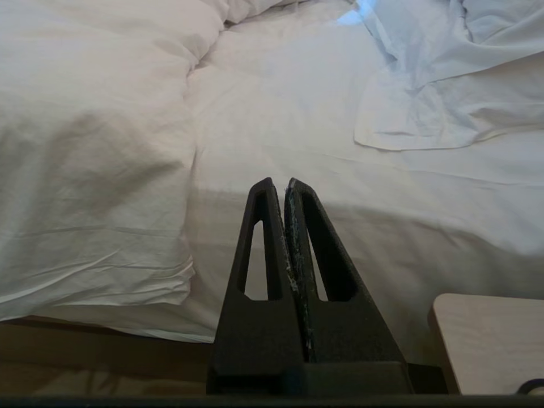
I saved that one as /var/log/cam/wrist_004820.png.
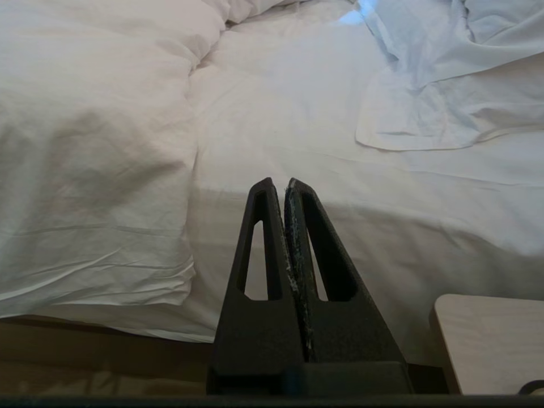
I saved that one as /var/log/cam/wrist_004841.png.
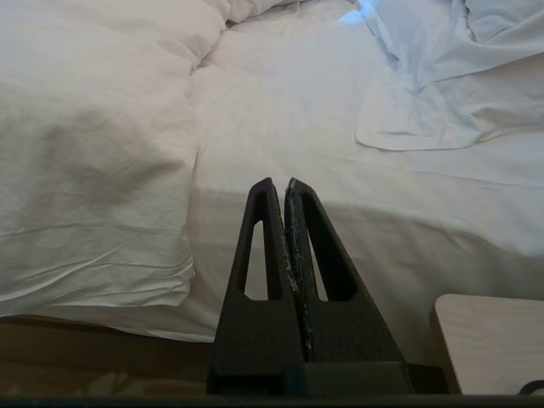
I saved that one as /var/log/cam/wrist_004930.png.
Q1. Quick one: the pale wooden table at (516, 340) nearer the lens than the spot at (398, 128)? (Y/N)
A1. Y.

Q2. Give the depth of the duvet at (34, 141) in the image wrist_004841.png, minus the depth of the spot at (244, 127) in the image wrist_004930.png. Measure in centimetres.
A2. -11.8 centimeters.

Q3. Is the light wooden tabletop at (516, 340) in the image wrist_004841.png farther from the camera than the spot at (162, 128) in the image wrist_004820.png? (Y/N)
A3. N.

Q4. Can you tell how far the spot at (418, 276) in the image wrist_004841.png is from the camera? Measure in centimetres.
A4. 38.7 centimeters.

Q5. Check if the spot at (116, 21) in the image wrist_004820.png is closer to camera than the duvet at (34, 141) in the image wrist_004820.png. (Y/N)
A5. N.

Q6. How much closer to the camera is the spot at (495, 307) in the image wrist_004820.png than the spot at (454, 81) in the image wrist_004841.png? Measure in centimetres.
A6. 10.8 centimeters.

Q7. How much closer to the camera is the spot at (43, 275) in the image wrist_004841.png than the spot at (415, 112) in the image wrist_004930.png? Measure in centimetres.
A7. 8.0 centimeters.

